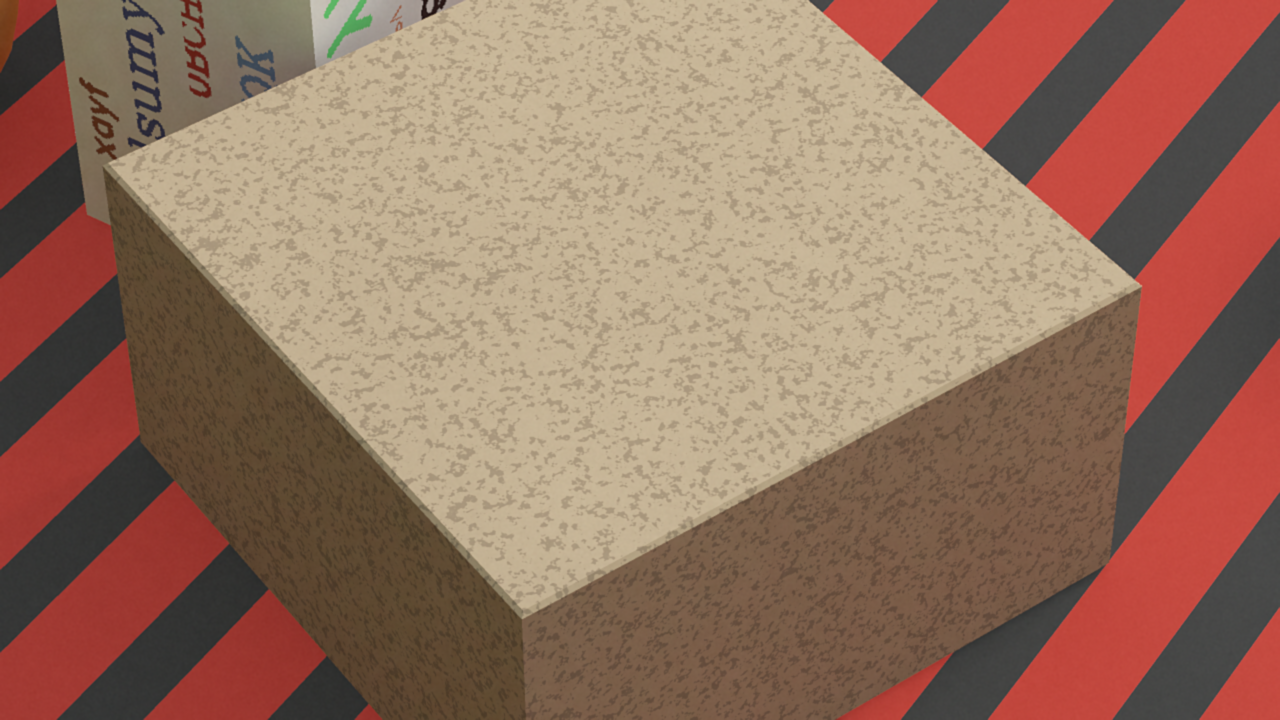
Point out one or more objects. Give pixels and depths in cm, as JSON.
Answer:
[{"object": "box", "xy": [623, 363], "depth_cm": 65.0}]

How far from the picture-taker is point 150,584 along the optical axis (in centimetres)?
71.2

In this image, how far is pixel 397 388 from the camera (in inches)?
25.45

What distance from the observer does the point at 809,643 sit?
667 millimetres

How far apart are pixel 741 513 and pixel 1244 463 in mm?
140

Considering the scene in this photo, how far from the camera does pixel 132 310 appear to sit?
2.320 feet

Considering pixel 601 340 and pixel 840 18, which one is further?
pixel 840 18

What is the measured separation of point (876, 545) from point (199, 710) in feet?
0.411

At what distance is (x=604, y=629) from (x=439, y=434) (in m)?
0.043

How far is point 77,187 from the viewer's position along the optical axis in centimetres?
78.8

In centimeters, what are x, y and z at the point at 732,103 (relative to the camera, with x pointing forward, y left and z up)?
(69.6, -1.6, 4.6)

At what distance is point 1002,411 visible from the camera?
0.661 m

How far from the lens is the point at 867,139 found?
0.689 meters

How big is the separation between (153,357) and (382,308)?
6.7cm

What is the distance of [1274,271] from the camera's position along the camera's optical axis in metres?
0.769

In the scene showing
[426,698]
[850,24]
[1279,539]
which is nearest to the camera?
[426,698]

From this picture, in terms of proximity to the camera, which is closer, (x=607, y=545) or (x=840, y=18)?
(x=607, y=545)

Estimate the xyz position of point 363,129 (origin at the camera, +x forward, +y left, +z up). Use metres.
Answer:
(0.692, 0.049, 0.041)
